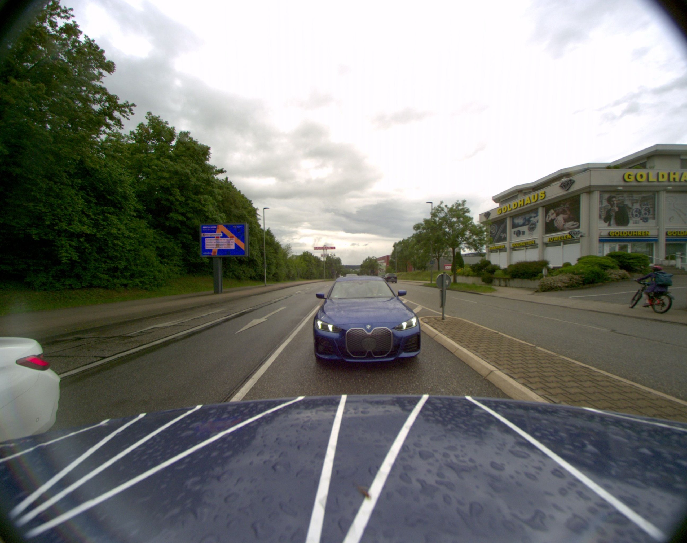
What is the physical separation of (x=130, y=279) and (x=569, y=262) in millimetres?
39405

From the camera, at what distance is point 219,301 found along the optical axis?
15113 mm

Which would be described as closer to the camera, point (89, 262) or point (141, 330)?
point (141, 330)

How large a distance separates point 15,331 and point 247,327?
6946mm

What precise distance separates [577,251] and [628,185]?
6.68 m

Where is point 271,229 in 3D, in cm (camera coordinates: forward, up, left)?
(4494, 826, 1368)

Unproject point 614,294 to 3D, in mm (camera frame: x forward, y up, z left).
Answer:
(13570, -1134, -15155)

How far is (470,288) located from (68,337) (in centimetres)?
2303

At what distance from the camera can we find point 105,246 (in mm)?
13814

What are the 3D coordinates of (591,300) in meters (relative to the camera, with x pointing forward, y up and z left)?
(12.51, -1.34, -12.81)

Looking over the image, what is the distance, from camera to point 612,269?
18015 millimetres

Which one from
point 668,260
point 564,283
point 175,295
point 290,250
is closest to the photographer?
point 564,283

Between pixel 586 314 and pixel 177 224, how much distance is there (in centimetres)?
3017

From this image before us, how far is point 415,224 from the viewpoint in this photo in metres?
25.9

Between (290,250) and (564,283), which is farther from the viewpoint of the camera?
(290,250)

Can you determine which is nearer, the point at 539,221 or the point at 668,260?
the point at 668,260

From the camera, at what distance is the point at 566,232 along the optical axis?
81.9 feet

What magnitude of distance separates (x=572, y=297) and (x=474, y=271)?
1733 centimetres

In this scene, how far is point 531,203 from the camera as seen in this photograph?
28526 mm

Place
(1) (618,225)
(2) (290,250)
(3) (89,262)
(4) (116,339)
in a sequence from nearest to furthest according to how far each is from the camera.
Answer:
(4) (116,339) < (3) (89,262) < (1) (618,225) < (2) (290,250)

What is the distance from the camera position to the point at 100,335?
7.59 metres

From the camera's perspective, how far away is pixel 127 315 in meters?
10.1

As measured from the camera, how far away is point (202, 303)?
46.7 feet
